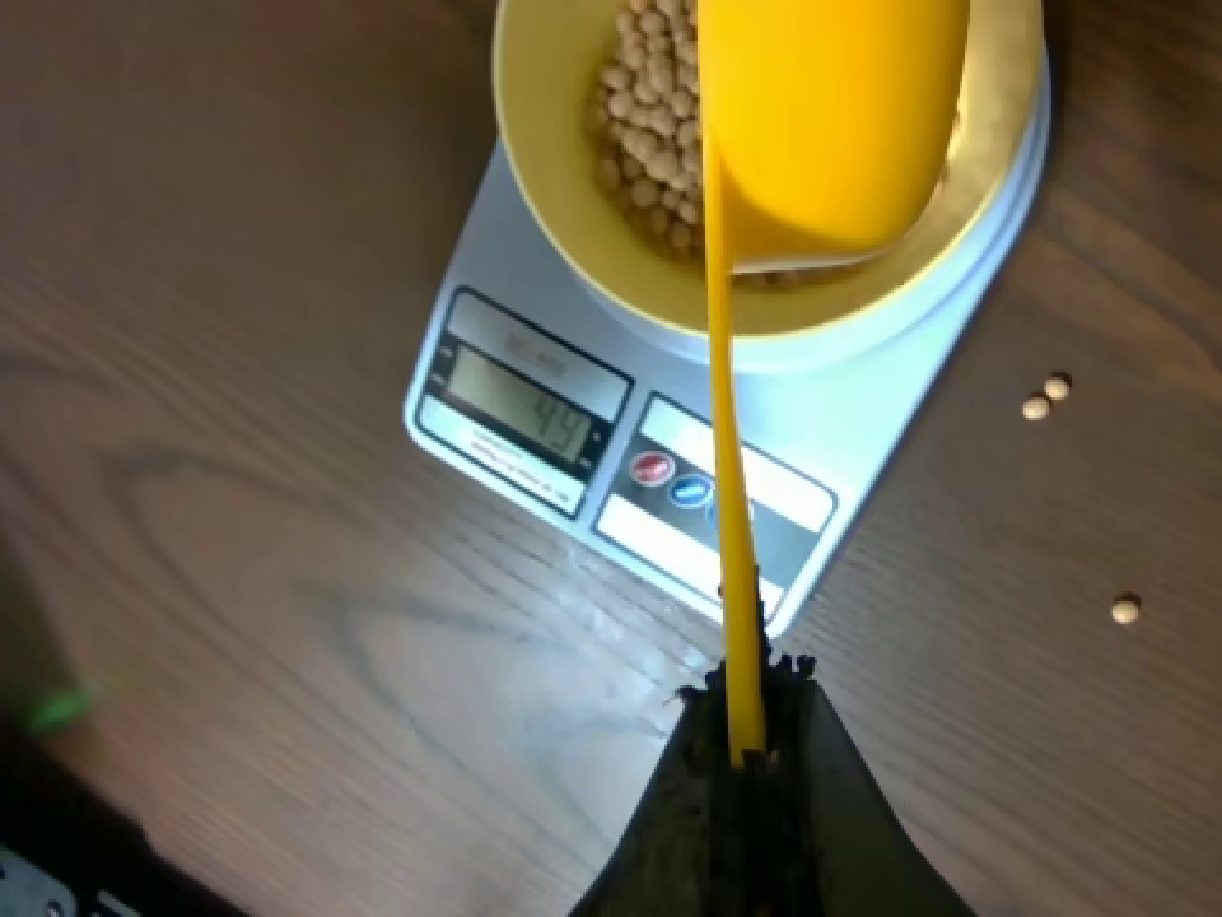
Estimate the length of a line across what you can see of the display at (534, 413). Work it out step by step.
Physical size ≈ 5.1 cm
Opposite edges: (454, 366), (583, 442)
Apparent size = √((583 - 454)² + (442 - 366)²) = 150 px
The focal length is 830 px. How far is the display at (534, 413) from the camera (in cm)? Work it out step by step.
Distance = focal length × physical size / apparent size = 830 × 5.1 / 150 = 28.2 cm
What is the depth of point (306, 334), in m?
0.308
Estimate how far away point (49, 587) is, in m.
0.358
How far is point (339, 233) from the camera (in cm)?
29.7
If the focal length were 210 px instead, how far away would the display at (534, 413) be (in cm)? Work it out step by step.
Distance = focal length × physical size / apparent size = 210 × 5.1 / 150 = 7.1 cm
